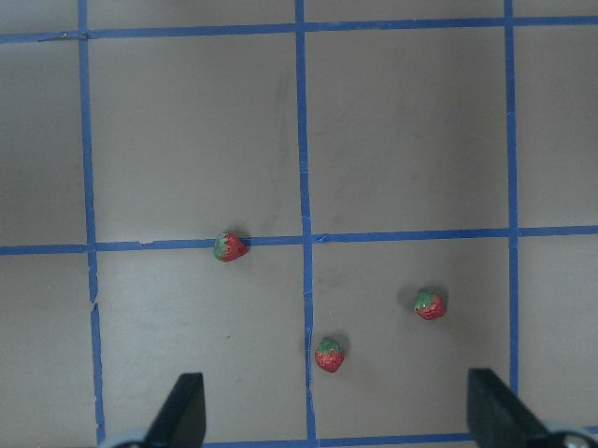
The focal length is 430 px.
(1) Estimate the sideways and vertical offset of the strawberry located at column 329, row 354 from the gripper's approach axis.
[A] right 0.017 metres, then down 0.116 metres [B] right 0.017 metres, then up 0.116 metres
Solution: A
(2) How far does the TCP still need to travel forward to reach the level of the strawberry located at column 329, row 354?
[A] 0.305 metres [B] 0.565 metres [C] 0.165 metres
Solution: A
